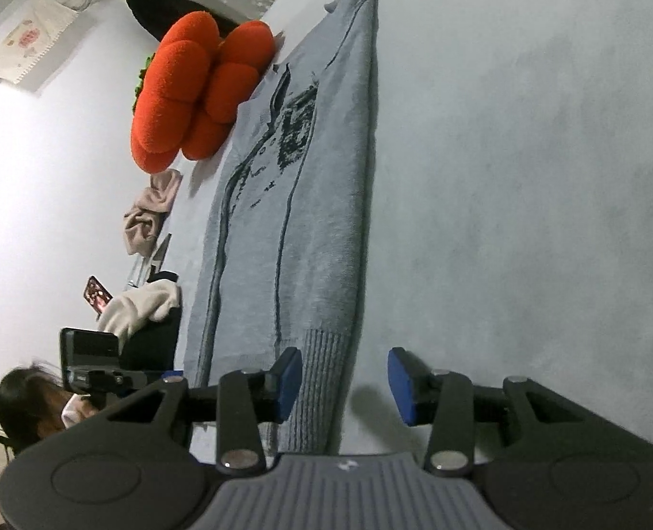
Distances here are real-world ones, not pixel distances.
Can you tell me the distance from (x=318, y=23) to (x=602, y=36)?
0.46 metres

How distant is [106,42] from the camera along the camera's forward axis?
1653mm

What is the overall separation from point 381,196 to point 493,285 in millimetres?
90

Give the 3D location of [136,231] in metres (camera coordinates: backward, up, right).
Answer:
(-0.926, 0.097, -0.552)

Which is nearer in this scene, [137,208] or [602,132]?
[602,132]

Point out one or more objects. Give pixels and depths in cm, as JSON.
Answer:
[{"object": "orange plush cushion", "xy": [193, 92], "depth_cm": 53.8}, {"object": "pink cloth", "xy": [150, 206], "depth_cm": 93.8}, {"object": "phone", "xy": [98, 295], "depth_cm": 63.0}, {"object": "sweater", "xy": [293, 215], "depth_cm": 25.2}]

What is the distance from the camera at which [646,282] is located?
0.07m

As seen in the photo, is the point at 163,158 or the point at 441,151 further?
the point at 163,158

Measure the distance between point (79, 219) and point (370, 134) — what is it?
1.90 m

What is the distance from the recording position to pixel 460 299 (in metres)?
0.13

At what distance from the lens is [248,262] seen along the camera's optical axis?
0.959ft

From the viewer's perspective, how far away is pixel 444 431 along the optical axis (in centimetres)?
6.3

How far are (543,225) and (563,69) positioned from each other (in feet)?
0.25

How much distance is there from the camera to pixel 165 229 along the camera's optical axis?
0.87 meters

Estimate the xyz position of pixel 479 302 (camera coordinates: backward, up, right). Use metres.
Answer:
(-0.124, -0.014, 0.057)

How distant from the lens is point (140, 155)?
23.61 inches

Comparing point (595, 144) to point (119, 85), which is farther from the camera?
point (119, 85)

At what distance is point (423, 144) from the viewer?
17.7 centimetres
